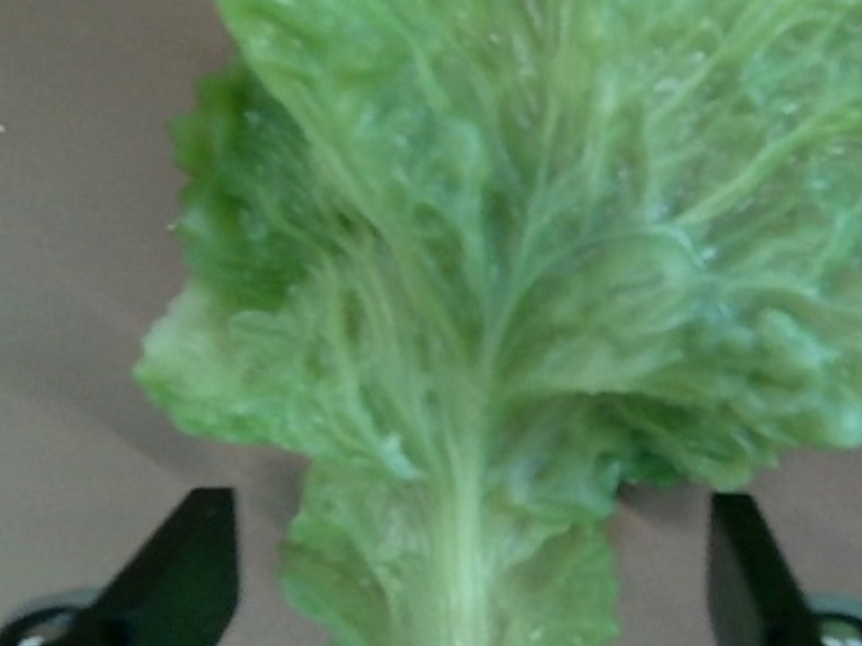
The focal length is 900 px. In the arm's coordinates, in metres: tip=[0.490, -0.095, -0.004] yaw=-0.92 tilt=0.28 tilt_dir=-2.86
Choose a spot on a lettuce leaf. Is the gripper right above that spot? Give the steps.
Lettuce leaf: at (598, 180)
Where the gripper would land: (481, 521)
Error right in the picture ≈ 0.021 m
Error up in the picture ≈ 0.075 m
Picture right, in the arm's axes = (cos(yaw), sin(yaw)) = (cos(-0.92), sin(-0.92)) = (0.606, -0.796)
Picture up, in the arm's axes = (-sin(yaw), cos(yaw)) = (0.796, 0.606)
Move = error right * picture right + error up * picture up = 0.021 * (0.606, -0.796) + 0.075 * (0.796, 0.606) = (0.072, 0.029) m
Target = tip + move = (0.490, -0.095) + (0.072, 0.029) = (0.562, -0.066) m
Distance to move = sqrt(0.072^2 + 0.029^2) = 0.078 m
Lined up (within 0.02 m)? 0.078 >= 0.02, so no
